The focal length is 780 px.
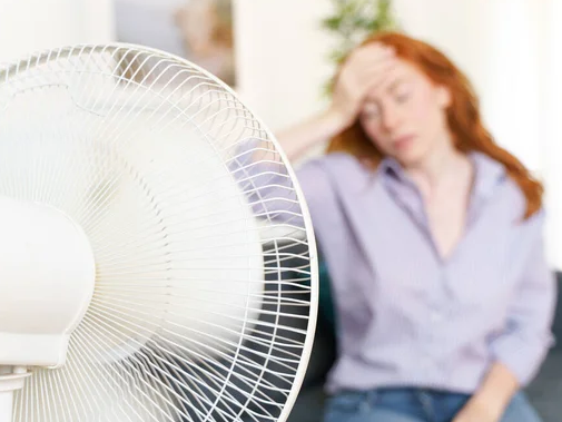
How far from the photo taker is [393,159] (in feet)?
4.49

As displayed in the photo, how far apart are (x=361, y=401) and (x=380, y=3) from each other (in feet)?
4.32

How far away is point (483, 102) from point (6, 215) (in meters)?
2.13

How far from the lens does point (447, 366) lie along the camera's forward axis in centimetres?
126

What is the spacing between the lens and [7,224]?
564mm

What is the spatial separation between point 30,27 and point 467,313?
86 cm

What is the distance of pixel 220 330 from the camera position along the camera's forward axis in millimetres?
633

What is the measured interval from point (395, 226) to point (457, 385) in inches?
10.9

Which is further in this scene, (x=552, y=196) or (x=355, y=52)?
(x=552, y=196)

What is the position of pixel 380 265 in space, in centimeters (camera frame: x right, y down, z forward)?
(16, 9, 128)

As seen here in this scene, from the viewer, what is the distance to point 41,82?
0.71 metres

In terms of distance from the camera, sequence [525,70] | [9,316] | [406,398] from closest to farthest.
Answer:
[9,316]
[406,398]
[525,70]

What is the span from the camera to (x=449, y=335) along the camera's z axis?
127 centimetres

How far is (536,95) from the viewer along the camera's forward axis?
98.6 inches

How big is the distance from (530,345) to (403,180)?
358mm

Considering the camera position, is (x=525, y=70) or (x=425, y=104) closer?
(x=425, y=104)

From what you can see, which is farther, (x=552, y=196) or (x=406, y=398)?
(x=552, y=196)

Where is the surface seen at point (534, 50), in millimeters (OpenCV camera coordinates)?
(825, -521, 2526)

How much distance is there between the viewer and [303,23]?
2.40 metres

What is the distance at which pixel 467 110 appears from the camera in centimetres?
142

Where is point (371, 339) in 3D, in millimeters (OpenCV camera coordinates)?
(148, 210, 1273)

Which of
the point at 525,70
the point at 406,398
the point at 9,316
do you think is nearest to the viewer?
the point at 9,316

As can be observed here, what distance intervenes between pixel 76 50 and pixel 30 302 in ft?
0.74
